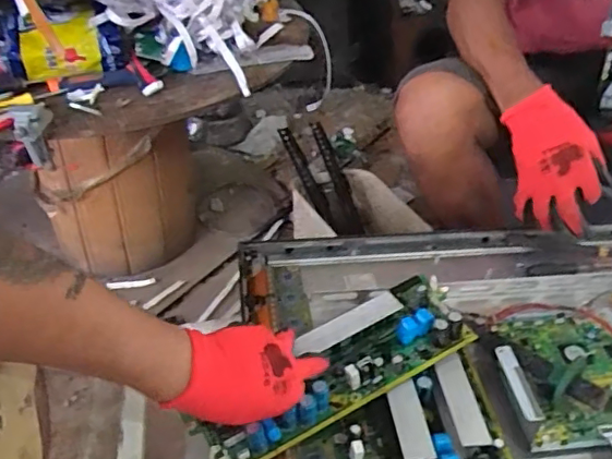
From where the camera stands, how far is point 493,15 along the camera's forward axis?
86.6 centimetres

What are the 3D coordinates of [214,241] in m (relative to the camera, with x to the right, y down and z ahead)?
(-0.197, 0.026, 1.302)

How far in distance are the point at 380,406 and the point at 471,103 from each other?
1.462 ft

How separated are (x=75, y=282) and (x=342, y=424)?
307 millimetres

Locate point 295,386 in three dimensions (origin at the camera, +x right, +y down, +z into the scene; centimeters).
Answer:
(-1.0, 14.2, 54.5)

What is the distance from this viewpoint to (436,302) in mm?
695

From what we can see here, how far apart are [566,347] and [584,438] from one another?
0.12 metres

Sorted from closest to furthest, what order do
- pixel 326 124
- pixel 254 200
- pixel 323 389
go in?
pixel 323 389
pixel 254 200
pixel 326 124

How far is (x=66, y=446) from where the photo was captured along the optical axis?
0.99 m

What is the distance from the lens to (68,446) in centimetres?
98.3

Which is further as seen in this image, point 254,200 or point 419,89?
point 254,200

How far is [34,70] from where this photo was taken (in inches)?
32.85

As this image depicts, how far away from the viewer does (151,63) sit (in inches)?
33.85

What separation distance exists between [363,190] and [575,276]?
1.935 ft

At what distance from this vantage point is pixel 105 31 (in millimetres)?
836

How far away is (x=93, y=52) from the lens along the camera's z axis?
2.732ft

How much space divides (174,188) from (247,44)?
1.243 feet

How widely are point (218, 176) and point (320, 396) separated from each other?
0.97m

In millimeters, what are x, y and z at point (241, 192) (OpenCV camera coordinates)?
(-152, -87, 1437)

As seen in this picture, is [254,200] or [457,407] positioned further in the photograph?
[254,200]

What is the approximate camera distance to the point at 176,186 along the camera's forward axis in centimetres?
119.4

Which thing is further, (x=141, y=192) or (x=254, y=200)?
(x=254, y=200)

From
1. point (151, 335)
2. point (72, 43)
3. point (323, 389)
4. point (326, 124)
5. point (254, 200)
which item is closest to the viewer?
point (151, 335)
